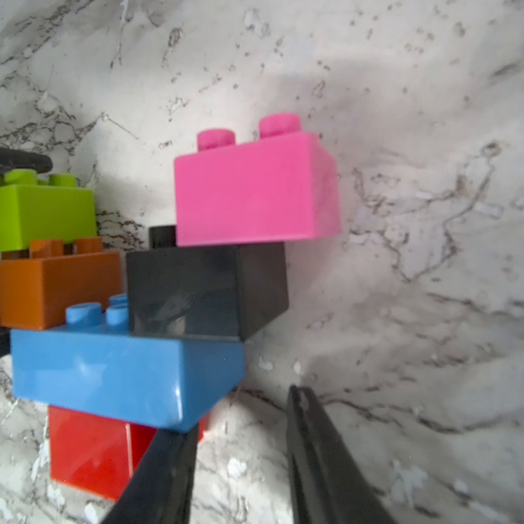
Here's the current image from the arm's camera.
Operator: Give me the fingertip distance to the red brick @ (84, 447). Roughly is fine.
Robot: 4 centimetres
Operator: Give me the fingertip distance to the orange brick @ (41, 285). Roughly is fine.
Robot: 7 centimetres
Operator: Give me the fingertip distance to the blue bar. Roughly is fine.
Robot: 4 centimetres
Operator: Give me the fingertip distance to the lime-green brick @ (26, 216). Roughly is fine.
Robot: 8 centimetres
